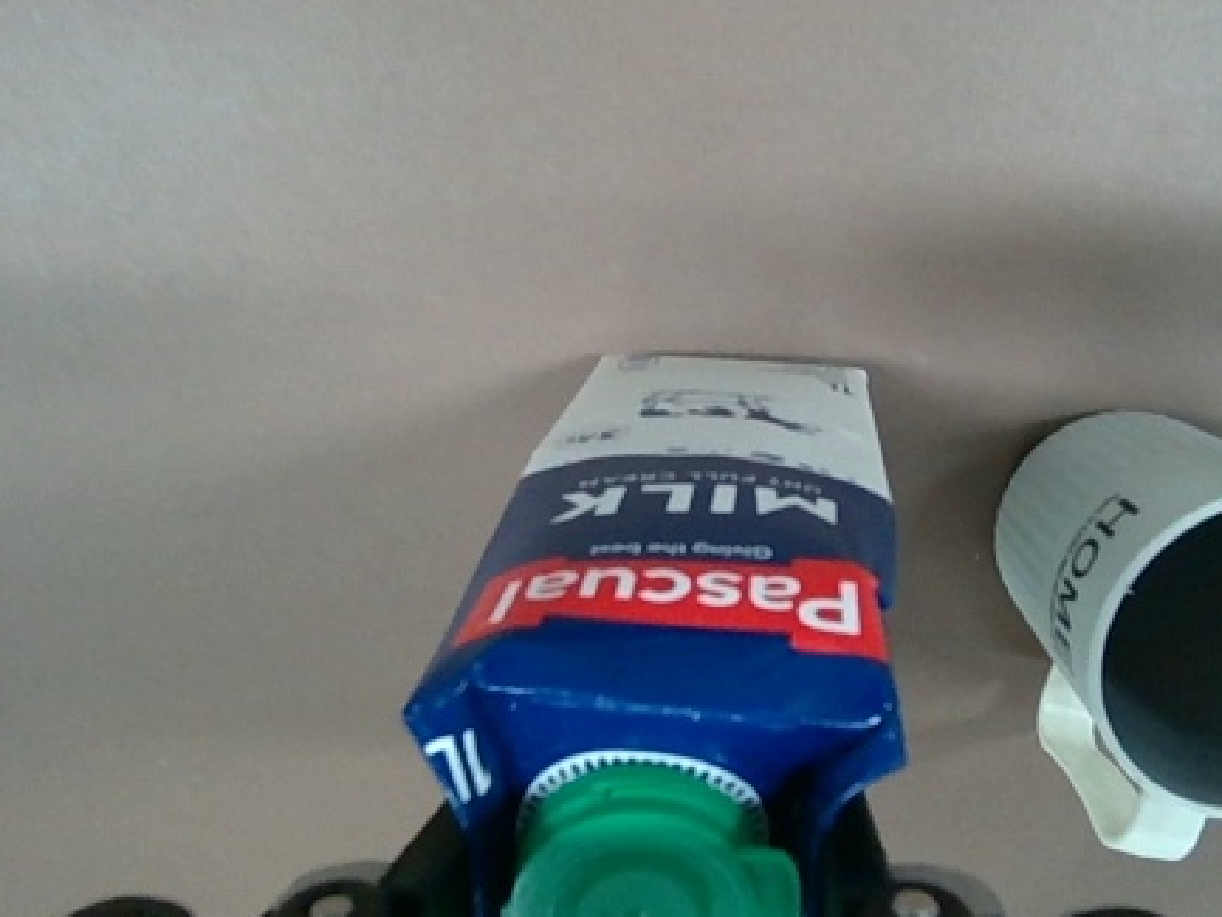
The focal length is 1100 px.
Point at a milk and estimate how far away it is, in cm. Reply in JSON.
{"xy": [664, 715], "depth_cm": 13.1}
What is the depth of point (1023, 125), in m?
0.311
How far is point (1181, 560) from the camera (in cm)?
33.3
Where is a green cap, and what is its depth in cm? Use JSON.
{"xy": [653, 890], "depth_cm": 12.7}
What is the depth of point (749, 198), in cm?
31.4
